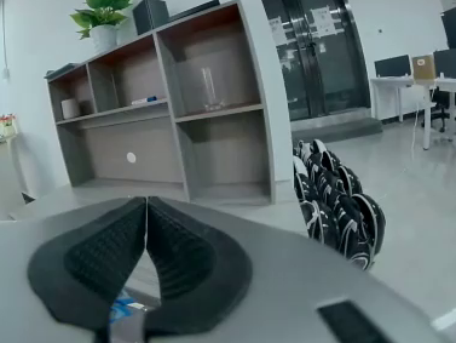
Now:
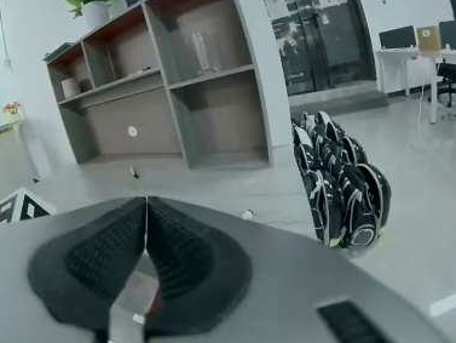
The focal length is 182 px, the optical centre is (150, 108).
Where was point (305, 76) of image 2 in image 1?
[300, 103]
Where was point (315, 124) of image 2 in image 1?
[310, 152]
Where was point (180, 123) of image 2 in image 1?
[184, 153]
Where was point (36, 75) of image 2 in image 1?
[36, 91]
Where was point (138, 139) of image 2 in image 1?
[137, 166]
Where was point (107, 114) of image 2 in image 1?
[106, 137]
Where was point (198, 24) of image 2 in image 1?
[208, 58]
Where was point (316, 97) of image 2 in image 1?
[311, 124]
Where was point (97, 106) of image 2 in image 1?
[97, 128]
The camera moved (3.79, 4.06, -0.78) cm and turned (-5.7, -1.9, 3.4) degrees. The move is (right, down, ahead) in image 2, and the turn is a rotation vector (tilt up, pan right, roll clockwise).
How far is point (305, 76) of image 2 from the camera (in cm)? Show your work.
In image 1: (300, 103)
Lens distortion: too large to triangulate
Depth ≈ 239.9 cm
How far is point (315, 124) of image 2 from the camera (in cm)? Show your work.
In image 1: (310, 152)
Lens distortion: too large to triangulate
Depth ≈ 126.8 cm
